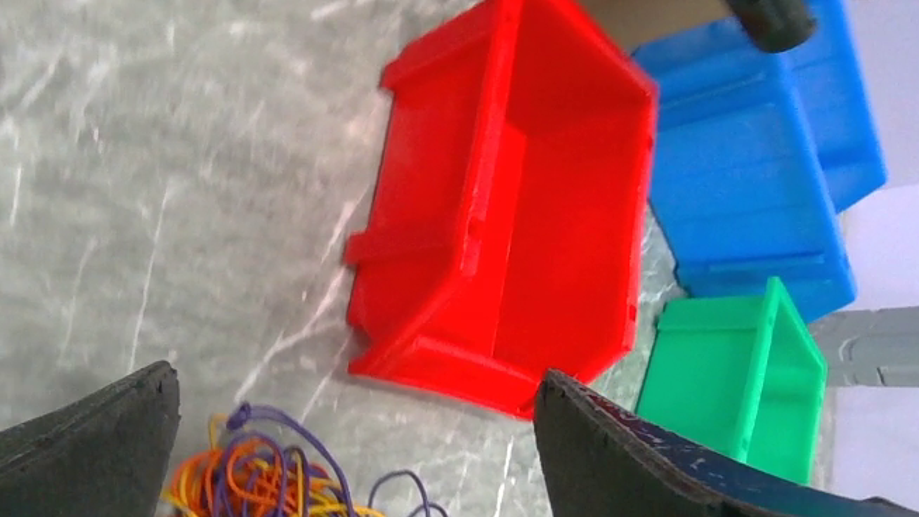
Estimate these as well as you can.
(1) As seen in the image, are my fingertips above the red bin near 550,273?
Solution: no
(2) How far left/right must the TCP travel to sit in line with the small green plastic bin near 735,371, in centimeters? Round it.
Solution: right: 24
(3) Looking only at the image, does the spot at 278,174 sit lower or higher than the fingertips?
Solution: higher
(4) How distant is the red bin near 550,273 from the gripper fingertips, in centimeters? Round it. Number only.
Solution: 20
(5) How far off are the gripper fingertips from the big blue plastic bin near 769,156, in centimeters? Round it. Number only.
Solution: 35
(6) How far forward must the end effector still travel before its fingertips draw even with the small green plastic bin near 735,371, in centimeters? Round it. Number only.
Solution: 13
